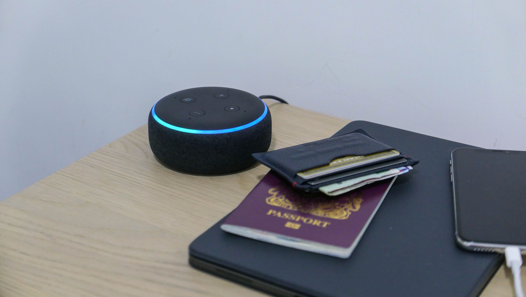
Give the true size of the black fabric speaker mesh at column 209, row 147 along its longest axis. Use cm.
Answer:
Approx. 9.4 cm.
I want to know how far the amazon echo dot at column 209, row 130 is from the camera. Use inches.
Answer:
Approx. 17.7 in.
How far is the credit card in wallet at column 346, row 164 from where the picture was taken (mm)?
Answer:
Approx. 419 mm.
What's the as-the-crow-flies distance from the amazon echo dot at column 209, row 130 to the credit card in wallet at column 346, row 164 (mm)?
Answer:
Approx. 109 mm.
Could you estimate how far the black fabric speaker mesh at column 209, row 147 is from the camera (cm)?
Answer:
Approx. 44.9 cm.
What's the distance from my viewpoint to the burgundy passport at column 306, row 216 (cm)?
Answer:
Approx. 39.1 cm.
